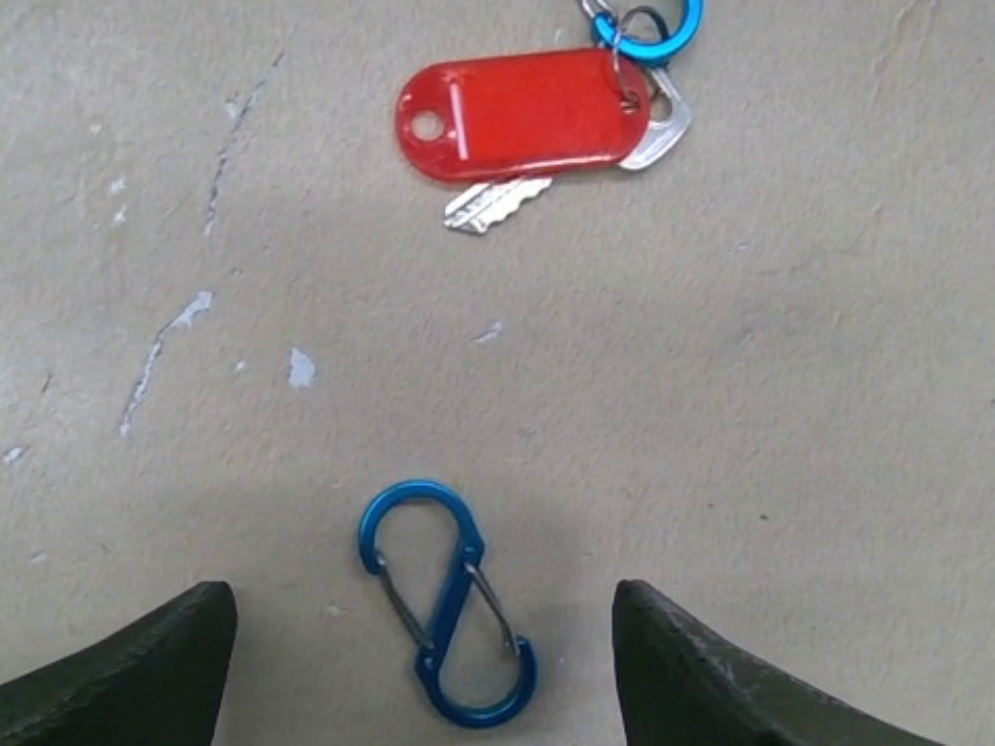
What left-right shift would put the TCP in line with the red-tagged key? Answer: 21mm to the right
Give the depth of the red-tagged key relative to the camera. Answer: 152mm
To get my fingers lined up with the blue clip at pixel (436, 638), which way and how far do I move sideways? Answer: 2mm to the right
